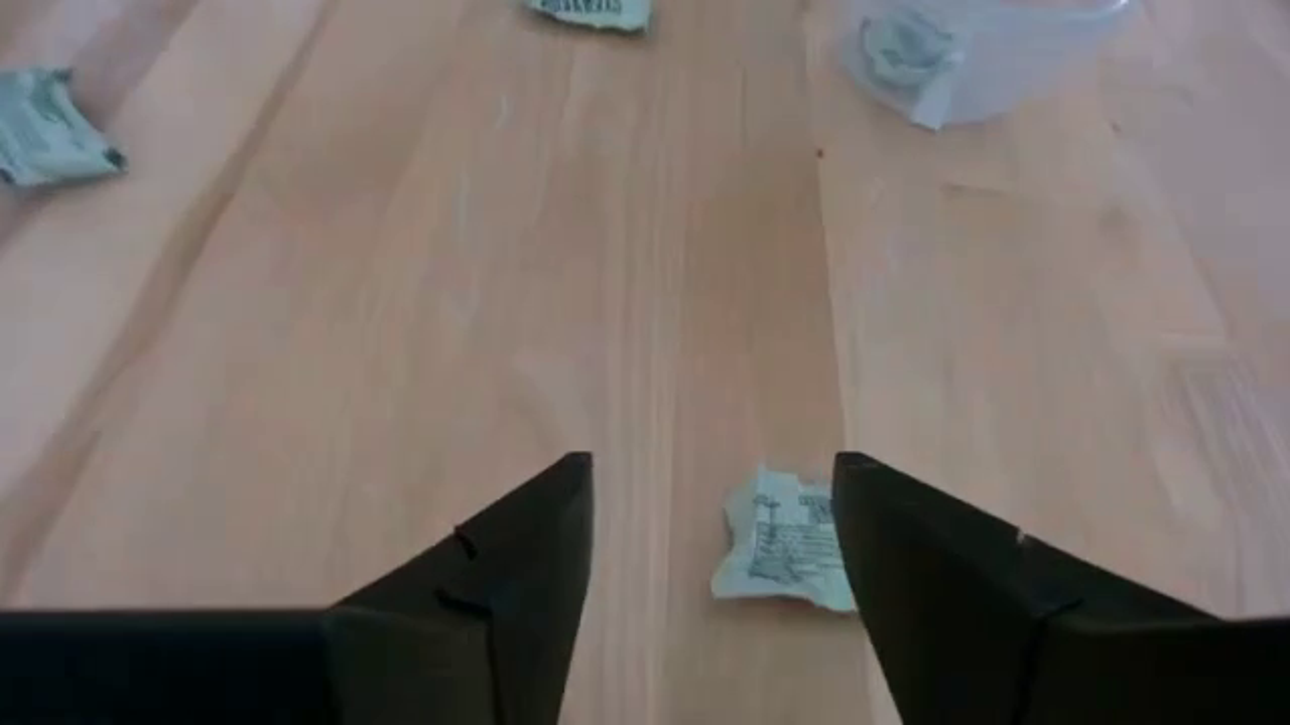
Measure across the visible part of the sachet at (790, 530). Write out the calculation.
Physical size ≈ 2.9 cm
Edge pixels: (783, 596), (797, 476)
Apparent size = √((797 − 783)² + (596 − 476)²) = 121 px
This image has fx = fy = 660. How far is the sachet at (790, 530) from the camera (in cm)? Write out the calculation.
Distance = focal length × physical size ÷ apparent size = 660 × 2.9 ÷ 121 = 15.8 cm
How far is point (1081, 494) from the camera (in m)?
0.18
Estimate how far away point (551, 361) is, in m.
0.18
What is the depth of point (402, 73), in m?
0.23
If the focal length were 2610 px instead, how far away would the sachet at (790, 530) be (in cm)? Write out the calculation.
Distance = focal length × physical size ÷ apparent size = 2610 × 2.9 ÷ 121 = 62.6 cm
